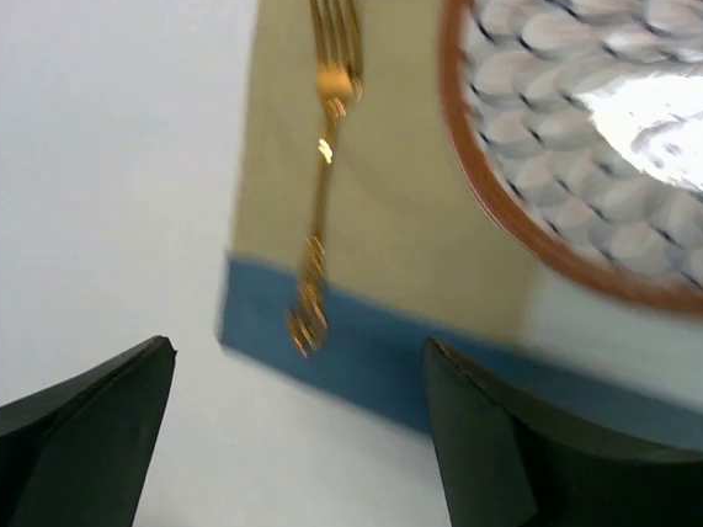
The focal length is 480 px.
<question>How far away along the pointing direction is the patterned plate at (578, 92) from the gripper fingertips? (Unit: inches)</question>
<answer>4.1 inches.</answer>
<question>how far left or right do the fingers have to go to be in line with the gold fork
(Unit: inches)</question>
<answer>Right 0.6 inches.</answer>
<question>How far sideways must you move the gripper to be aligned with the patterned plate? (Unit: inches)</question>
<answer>Right 4.4 inches.</answer>
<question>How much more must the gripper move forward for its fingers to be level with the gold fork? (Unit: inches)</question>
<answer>7.1 inches.</answer>
